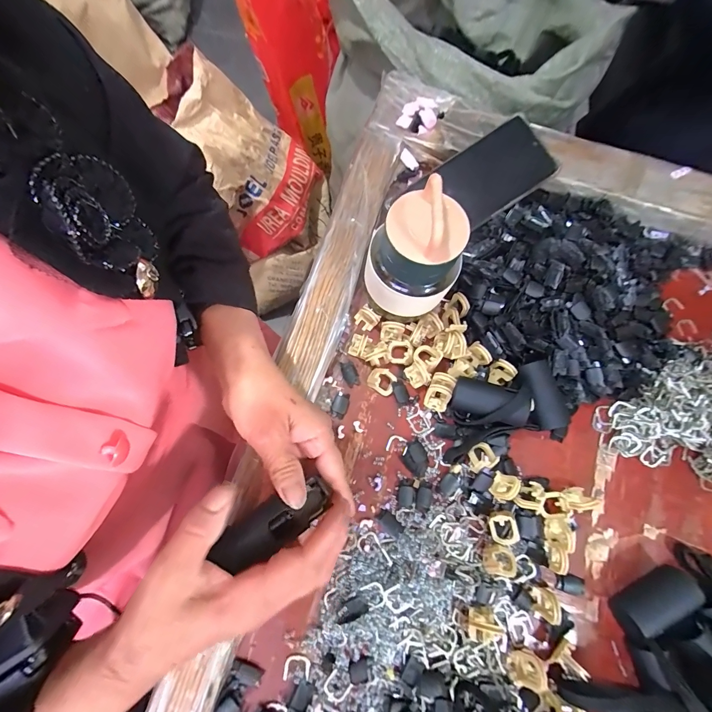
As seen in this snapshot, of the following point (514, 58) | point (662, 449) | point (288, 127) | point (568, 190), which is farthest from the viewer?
point (288, 127)

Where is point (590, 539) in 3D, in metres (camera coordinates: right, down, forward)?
(0.207, 0.162, 0.298)

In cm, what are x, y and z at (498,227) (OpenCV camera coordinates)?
(14.5, -13.1, 34.3)

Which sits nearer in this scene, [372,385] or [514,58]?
[372,385]

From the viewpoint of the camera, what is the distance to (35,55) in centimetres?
18.5

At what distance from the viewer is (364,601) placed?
266mm

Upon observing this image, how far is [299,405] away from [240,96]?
733 mm

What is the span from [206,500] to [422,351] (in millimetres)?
218

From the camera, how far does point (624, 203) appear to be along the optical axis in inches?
13.58

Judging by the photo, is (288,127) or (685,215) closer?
(685,215)

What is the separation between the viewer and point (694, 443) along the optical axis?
12.17 inches

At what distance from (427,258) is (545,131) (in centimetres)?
26.6

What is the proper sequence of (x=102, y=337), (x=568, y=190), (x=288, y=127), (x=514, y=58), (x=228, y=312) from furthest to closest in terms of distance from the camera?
(x=288, y=127) → (x=514, y=58) → (x=568, y=190) → (x=228, y=312) → (x=102, y=337)

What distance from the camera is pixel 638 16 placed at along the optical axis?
1.332 feet

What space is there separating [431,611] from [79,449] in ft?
0.887

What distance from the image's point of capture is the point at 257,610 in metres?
0.177

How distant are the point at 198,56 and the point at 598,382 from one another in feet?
2.597

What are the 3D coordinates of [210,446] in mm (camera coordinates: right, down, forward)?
(-145, 90, 336)

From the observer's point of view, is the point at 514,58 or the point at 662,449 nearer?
the point at 662,449

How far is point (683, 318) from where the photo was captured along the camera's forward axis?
0.352m

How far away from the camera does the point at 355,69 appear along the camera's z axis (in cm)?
54.9

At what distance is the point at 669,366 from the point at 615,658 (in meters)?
0.255

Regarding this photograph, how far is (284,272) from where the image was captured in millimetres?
908
